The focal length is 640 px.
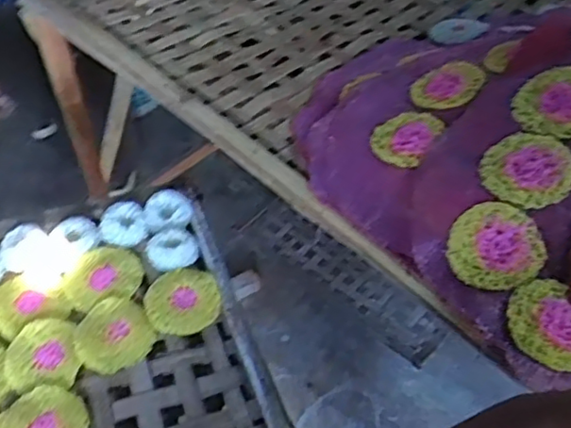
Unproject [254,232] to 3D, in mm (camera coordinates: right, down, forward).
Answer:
(-75, 44, 1538)

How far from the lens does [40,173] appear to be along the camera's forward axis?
218.1 centimetres

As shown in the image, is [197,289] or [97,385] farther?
[197,289]

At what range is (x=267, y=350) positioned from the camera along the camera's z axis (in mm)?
1598

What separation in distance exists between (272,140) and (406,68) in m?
0.184

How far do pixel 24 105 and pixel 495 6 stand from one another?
1620 millimetres

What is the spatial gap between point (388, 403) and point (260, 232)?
0.495 meters

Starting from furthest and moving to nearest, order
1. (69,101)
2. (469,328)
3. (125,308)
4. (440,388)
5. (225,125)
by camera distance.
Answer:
(440,388) → (69,101) → (225,125) → (125,308) → (469,328)

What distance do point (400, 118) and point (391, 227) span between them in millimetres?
140

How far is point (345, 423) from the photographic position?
1451mm

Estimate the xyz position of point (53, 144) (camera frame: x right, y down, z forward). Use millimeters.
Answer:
(-782, -234, 2149)

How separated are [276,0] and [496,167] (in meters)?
0.473

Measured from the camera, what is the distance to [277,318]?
5.417 feet

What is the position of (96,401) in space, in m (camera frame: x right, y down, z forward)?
(-0.171, 0.170, 0.579)

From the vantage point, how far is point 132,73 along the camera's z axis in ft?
2.576

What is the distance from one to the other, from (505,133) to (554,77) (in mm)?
71

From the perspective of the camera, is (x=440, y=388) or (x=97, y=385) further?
(x=440, y=388)

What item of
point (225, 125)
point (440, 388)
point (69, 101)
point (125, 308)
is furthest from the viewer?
point (440, 388)

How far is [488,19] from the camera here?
835 millimetres

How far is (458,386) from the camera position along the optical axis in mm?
1465

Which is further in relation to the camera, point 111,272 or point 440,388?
point 440,388

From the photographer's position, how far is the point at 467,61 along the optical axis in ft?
2.316

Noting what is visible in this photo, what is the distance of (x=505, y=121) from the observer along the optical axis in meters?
0.609
